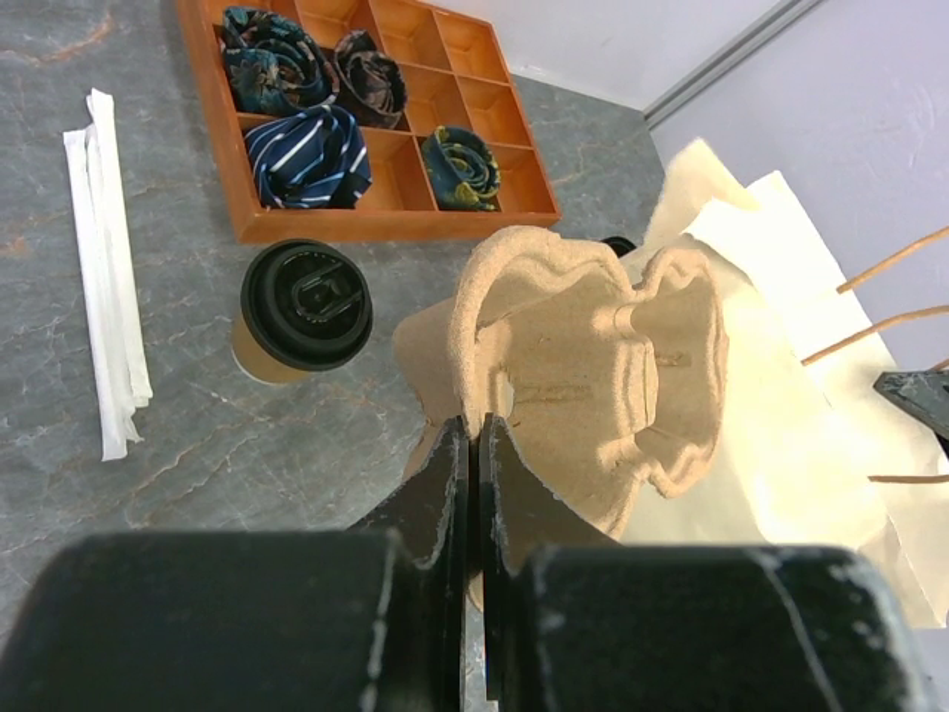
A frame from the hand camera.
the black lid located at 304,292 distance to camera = 37.2 cm
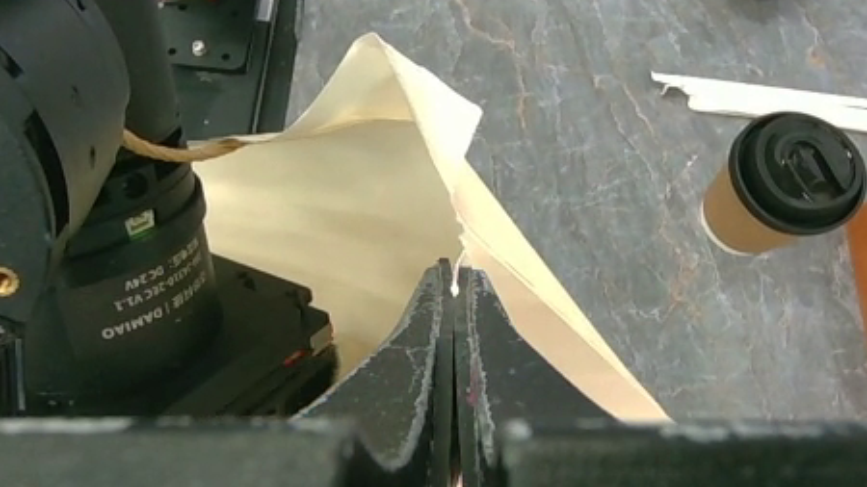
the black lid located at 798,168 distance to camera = 48.5 cm
